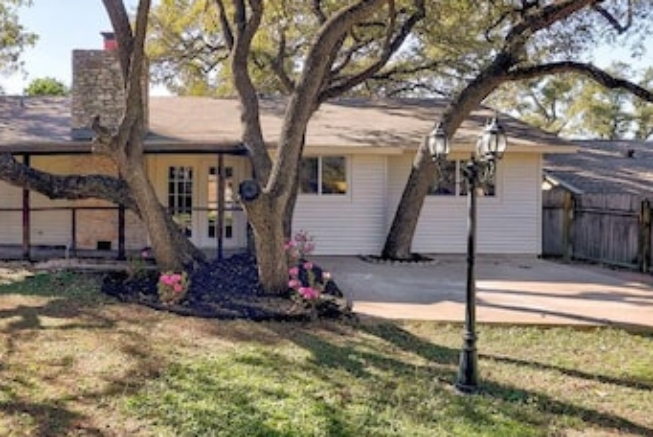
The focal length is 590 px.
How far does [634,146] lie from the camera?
22800 millimetres

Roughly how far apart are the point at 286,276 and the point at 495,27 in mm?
9070

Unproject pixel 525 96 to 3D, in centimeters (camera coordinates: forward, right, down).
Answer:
(3397, 1041, -664)

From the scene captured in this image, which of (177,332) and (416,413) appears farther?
(177,332)

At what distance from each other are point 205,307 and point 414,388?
10.6ft

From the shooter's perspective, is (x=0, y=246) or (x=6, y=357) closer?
(x=6, y=357)

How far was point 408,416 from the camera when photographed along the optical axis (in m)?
4.53

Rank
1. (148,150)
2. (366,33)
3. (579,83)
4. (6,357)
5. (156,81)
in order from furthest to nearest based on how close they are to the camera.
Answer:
(579,83), (156,81), (366,33), (148,150), (6,357)

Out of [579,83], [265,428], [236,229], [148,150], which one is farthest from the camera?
[579,83]

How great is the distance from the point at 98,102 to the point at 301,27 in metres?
8.72

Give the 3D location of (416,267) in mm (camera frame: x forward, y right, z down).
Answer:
(11816, 1626, 913)

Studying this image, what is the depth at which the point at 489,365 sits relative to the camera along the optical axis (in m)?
6.00

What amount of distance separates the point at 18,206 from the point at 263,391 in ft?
32.2

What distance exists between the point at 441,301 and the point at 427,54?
15.0 metres

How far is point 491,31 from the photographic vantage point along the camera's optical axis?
14950 mm

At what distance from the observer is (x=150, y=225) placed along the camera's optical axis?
8.11m

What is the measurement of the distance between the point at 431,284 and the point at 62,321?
5.86 metres

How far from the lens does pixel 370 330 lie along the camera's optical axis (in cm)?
695

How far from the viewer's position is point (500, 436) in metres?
4.35

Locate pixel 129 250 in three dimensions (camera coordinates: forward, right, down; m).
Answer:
(12.37, -4.33, 0.70)

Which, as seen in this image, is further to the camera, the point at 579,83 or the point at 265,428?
the point at 579,83

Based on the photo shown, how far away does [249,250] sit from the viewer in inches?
452

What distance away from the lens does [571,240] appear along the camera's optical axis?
50.0ft
